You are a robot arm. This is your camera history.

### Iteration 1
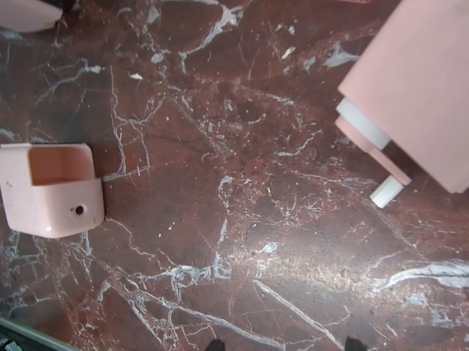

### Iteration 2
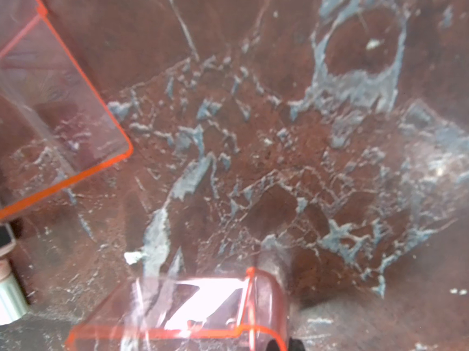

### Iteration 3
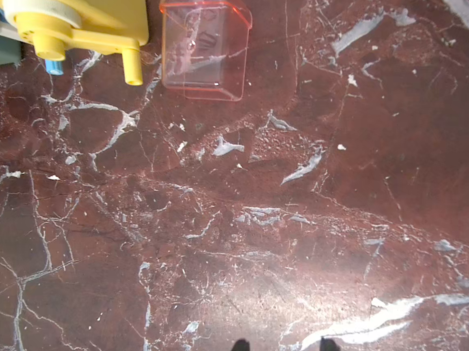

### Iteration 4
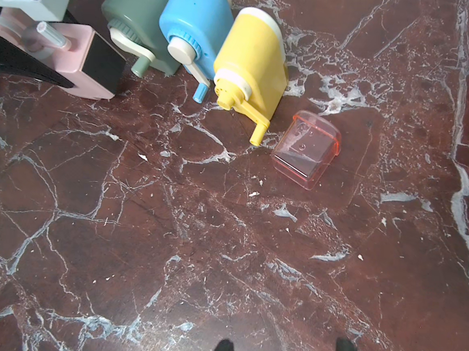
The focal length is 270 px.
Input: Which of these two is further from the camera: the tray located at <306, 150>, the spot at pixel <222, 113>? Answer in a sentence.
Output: The spot at pixel <222, 113> is the farther one.
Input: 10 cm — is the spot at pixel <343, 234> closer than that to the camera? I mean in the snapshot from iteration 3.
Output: No
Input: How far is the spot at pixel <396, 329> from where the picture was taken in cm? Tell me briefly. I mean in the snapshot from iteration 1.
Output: Roughly 17.4 cm from the viewpoint.
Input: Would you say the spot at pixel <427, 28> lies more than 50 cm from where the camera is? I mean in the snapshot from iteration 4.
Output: No
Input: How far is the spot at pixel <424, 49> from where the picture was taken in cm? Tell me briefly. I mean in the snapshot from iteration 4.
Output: Somewhere near 28.7 cm.
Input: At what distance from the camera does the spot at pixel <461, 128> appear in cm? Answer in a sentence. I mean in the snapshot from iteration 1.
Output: The spot at pixel <461, 128> sits about 10.6 cm away.
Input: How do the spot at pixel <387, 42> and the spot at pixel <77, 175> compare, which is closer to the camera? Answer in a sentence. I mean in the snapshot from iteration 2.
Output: It looks like the spot at pixel <387, 42> is nearer.
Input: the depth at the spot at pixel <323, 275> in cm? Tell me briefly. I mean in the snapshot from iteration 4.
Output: Depth: 24.6 cm.
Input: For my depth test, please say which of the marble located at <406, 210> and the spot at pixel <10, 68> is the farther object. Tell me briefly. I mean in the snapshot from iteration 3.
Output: Probably the spot at pixel <10, 68>.
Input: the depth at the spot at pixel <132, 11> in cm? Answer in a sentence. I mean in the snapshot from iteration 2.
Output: The depth is 9.4 cm.
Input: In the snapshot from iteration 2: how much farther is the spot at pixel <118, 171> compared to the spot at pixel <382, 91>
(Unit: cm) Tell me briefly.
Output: Around 3.7 cm deeper.
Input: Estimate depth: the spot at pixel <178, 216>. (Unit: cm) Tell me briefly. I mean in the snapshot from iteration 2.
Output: Around 10.9 cm.
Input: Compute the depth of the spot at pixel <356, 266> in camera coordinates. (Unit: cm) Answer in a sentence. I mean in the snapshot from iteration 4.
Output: The depth is 23.9 cm.
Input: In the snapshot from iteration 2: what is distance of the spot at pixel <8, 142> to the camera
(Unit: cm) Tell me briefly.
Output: Roughly 12.4 cm.
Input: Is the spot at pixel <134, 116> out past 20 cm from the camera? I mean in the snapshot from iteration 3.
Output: Yes
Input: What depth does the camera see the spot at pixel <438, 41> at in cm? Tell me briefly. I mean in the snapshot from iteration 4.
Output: Somewhere near 28.5 cm.
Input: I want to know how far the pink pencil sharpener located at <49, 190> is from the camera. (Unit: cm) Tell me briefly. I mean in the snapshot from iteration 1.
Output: Somewhere near 26.5 cm.
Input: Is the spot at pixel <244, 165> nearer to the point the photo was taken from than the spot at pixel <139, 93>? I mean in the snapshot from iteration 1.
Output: Yes
